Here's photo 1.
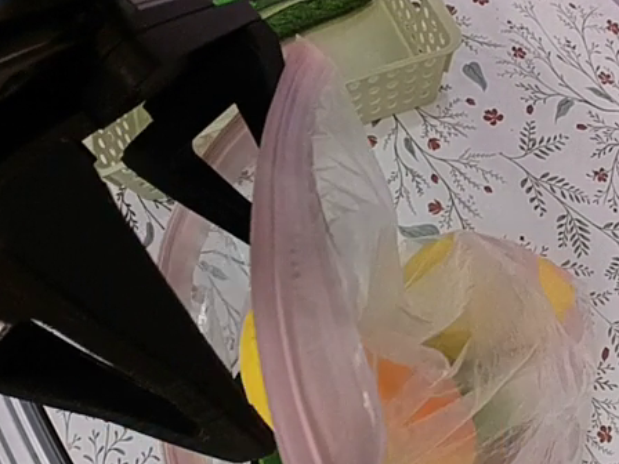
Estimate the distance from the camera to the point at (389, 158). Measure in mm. 378 millimeters.
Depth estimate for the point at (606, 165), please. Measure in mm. 349 millimeters.
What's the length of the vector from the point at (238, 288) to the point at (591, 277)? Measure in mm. 282 millimeters or so.
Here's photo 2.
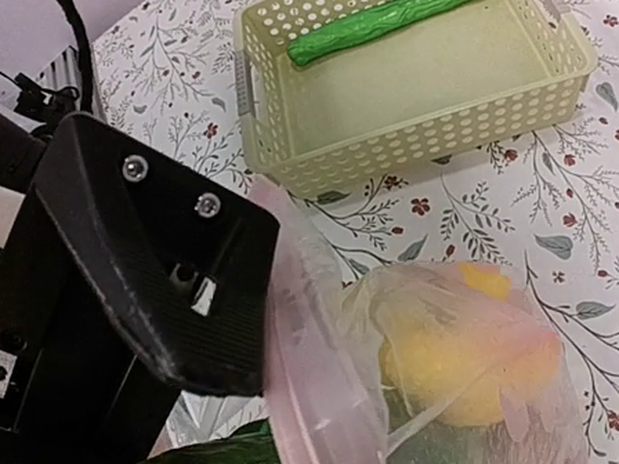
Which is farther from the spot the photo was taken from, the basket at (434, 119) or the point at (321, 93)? The point at (321, 93), it's more distant.
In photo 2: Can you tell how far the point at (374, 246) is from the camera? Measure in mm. Roughly 403 millimeters.
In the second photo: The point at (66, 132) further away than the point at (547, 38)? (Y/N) N
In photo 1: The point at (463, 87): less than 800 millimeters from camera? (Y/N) Y
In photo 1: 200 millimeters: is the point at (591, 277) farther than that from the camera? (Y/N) Y
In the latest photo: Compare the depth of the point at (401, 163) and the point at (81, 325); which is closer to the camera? The point at (81, 325) is nearer.
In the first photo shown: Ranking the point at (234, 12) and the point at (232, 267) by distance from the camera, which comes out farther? The point at (232, 267) is further.
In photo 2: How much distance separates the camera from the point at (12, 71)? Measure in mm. It's 707 millimeters away.
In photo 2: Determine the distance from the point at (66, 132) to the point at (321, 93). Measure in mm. It's about 402 millimeters.
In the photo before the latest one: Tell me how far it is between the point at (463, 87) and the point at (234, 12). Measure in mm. Somewhere around 319 millimeters.
